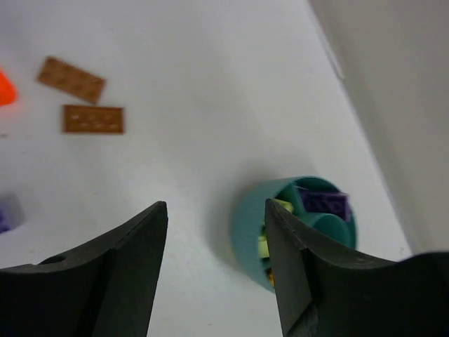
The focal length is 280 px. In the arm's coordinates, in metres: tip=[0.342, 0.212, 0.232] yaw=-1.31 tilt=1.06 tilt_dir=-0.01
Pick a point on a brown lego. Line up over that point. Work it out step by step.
Brown lego: at (59, 75)
Spot straight below the gripper: (148, 207)
Gap right in the picture ~ -0.102 m
Gap up in the picture ~ 0.146 m
Picture right, in the arm's axes = (cos(yaw), sin(yaw)) = (cos(-1.31), sin(-1.31)) = (0.258, -0.966)
Picture up, in the arm's axes = (-sin(yaw), cos(yaw)) = (0.966, 0.258)
Move = gap right * picture right + gap up * picture up = -0.102 * (0.258, -0.966) + 0.146 * (0.966, 0.258) = (0.115, 0.136) m
Goal = tip + move = (0.342, 0.212) + (0.115, 0.136) = (0.457, 0.348) m
Distance to move = sqrt(0.115**2 + 0.136**2) = 0.178 m
Lined up before the move (within 0.02 m)? 0.178 >= 0.02, so no
